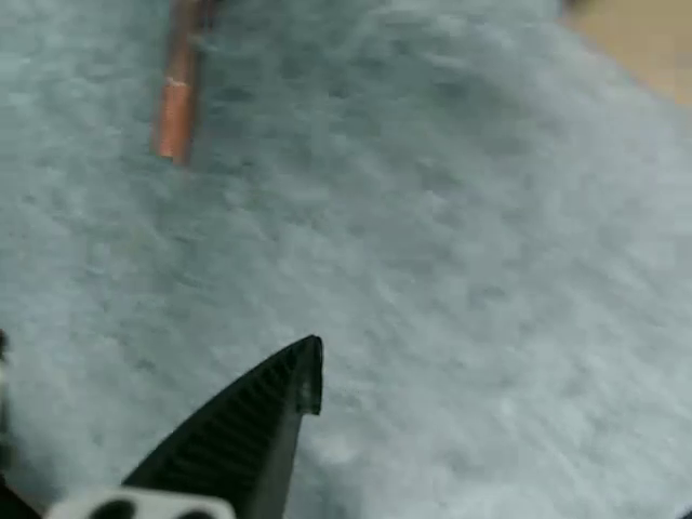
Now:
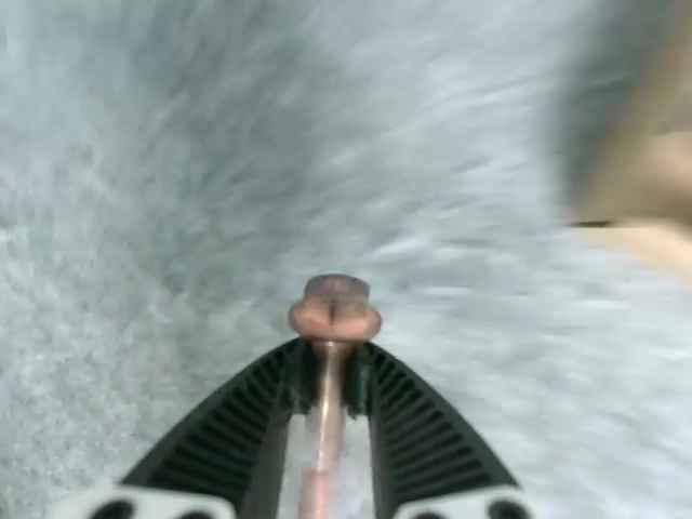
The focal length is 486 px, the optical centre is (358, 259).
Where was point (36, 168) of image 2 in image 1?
out of view
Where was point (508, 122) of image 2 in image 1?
out of view
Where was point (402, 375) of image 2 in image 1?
on the gripper
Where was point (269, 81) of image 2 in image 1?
out of view
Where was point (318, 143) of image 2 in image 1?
out of view
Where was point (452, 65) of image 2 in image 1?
out of view
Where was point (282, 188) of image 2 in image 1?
out of view
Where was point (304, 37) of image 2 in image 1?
out of view
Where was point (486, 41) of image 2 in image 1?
out of view
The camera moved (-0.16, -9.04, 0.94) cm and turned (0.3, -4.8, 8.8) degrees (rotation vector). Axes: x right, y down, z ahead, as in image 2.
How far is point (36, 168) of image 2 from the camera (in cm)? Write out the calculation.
Same point in image 1: out of view, so can't triangulate
Depth by eye ≈ 19.1 cm
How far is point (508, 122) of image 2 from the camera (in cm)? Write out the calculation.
Same point in image 1: out of view, so can't triangulate
Depth by eye ≈ 17.9 cm
